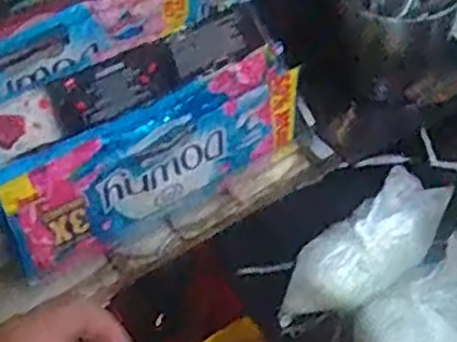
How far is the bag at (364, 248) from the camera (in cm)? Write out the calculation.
Edges: (284, 329), (448, 186)
Actual size ~ 16.7 cm
Size in pixels = sqrt((448 - 284)**2 + (329 - 186)**2) = 218 px
Focal length ~ 740 px
Depth = focal length * actual size / size in pixels = 740 * 16.7 / 218 = 56.7 cm
